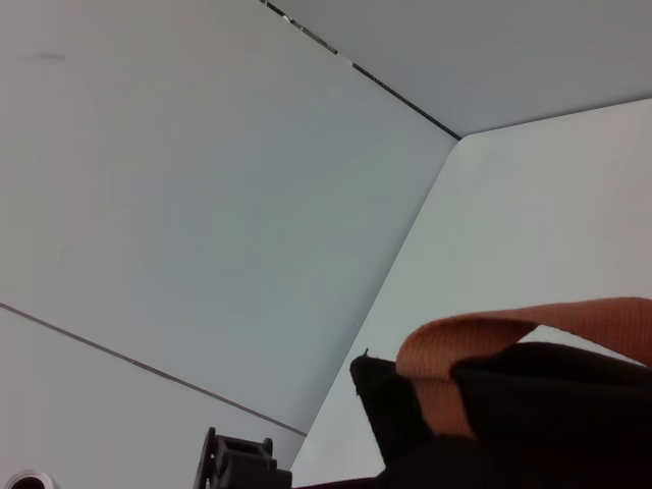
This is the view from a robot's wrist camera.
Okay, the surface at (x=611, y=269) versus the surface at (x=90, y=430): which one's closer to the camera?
the surface at (x=611, y=269)
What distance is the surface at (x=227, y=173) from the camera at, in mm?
666mm
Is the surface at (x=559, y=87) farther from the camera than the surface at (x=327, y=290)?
no
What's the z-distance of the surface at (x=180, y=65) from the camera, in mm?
641mm
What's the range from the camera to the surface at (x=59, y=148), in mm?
607mm
